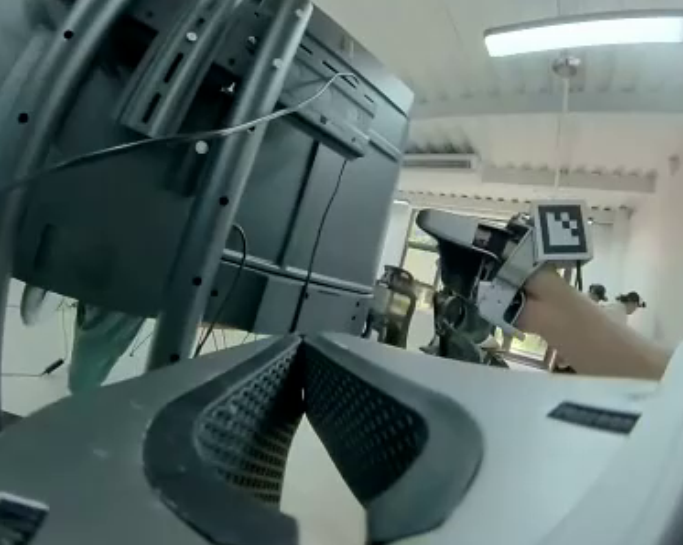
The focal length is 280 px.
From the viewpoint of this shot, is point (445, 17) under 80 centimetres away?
no
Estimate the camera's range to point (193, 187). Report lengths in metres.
Close to 0.328 metres.
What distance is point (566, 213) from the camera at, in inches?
About 10.1 inches.
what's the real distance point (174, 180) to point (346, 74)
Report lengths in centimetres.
It comes to 33.8 centimetres.
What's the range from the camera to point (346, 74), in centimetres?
About 39.5 centimetres from the camera.
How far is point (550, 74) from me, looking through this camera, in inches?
Point (550, 74) sits about 65.1 inches away.
